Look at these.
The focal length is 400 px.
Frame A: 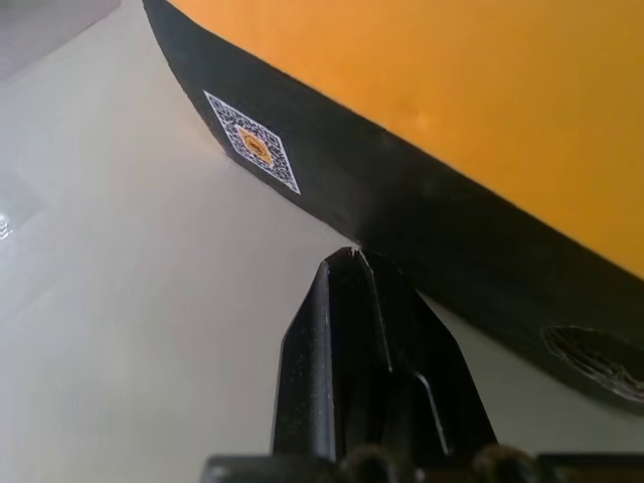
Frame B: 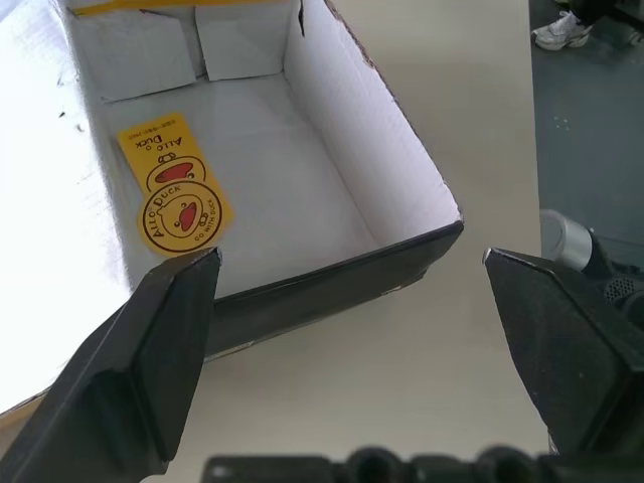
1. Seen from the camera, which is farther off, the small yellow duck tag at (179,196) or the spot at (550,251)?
Checking the small yellow duck tag at (179,196) against the spot at (550,251), the farther from the camera turns out to be the spot at (550,251).
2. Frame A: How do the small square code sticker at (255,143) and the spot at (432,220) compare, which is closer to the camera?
Looking at the small square code sticker at (255,143) and the spot at (432,220), the camera sits closer to the spot at (432,220).
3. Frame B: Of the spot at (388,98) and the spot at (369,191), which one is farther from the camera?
Of the spot at (369,191) and the spot at (388,98), the one farther from the camera is the spot at (369,191).
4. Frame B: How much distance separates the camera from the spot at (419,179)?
The estimated depth of the spot at (419,179) from the camera is 6.9 inches.
